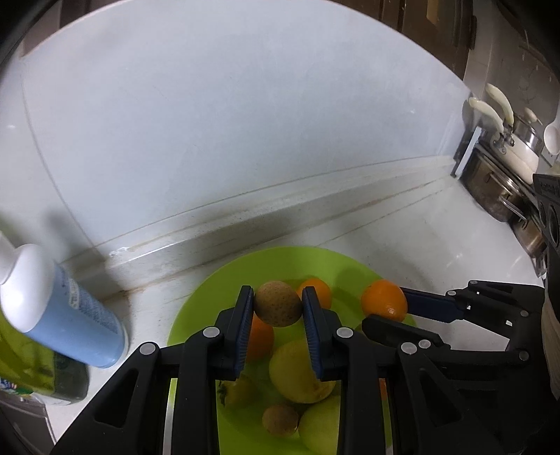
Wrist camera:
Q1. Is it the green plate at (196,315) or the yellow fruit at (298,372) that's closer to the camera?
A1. The yellow fruit.

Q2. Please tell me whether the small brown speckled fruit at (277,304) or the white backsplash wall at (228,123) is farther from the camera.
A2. The white backsplash wall.

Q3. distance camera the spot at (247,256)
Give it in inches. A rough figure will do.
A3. 8 inches.

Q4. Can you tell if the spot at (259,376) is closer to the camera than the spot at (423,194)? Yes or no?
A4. Yes.

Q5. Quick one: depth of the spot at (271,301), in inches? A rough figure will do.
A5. 4 inches.

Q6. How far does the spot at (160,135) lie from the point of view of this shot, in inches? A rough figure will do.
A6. 5 inches.

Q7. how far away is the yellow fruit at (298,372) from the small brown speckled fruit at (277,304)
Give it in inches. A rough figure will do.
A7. 2 inches.

